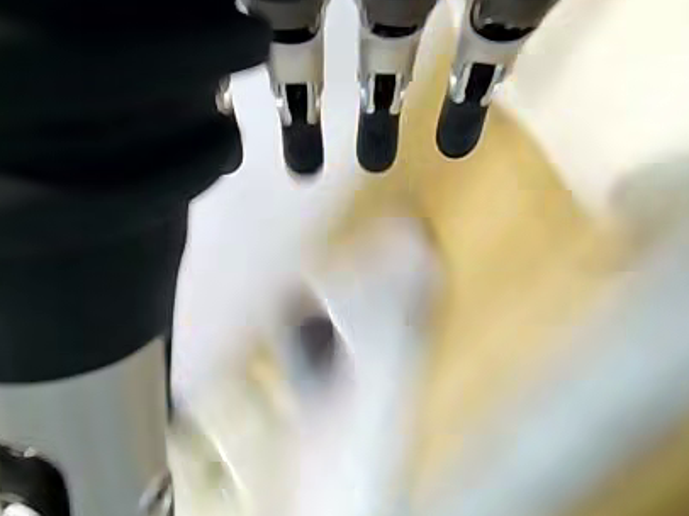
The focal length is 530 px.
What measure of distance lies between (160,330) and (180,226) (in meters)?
0.014

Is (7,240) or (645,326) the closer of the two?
(7,240)

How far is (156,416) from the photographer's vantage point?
0.070 m

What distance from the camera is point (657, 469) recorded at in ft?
0.746

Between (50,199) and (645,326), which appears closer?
(50,199)

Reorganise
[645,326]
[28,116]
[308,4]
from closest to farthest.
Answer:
[28,116], [308,4], [645,326]

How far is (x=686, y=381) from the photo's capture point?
0.220 metres

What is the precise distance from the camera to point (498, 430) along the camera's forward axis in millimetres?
266

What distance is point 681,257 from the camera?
8.81 inches

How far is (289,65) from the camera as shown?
0.155 metres

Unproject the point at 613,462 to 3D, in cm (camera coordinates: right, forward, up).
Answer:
(10.7, 23.2, -8.3)

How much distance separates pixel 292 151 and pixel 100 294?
0.151 metres

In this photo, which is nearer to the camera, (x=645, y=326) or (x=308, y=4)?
(x=308, y=4)

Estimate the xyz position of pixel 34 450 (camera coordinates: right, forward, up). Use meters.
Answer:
(-0.036, 0.058, -0.023)

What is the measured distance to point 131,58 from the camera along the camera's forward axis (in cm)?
4.5

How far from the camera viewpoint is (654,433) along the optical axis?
22.5 cm

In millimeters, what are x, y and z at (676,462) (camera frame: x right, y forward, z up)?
(127, 225, -80)

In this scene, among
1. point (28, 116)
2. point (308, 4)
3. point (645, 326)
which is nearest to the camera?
point (28, 116)

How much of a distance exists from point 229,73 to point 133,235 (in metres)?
0.021

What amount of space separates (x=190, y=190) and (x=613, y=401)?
221 millimetres

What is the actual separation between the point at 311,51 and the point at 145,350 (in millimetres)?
117

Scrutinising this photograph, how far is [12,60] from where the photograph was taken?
0.040 metres

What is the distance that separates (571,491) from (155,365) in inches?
8.89
